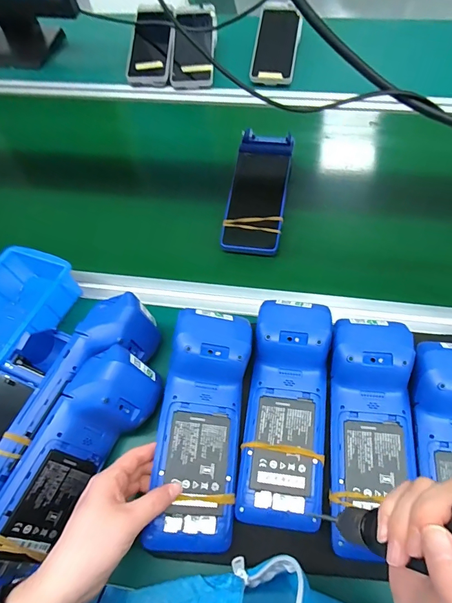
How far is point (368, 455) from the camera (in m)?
0.35
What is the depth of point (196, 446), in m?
0.35
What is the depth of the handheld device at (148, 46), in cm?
73.9
